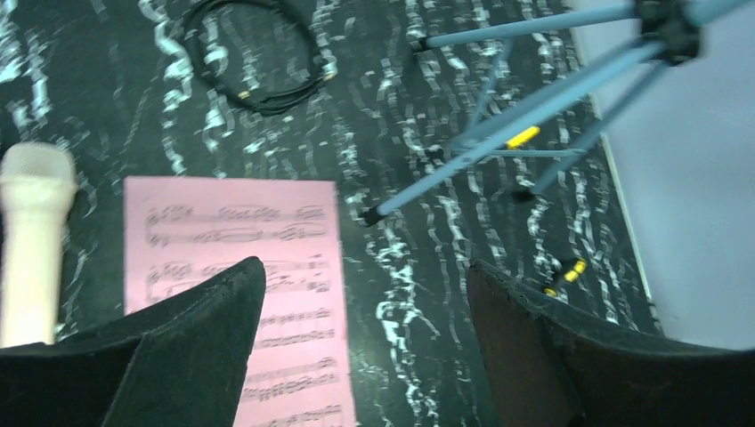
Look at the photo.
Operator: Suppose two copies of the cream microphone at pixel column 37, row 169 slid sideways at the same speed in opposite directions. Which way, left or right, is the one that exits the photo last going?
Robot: right
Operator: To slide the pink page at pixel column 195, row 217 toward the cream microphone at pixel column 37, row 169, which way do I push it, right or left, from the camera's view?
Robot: left
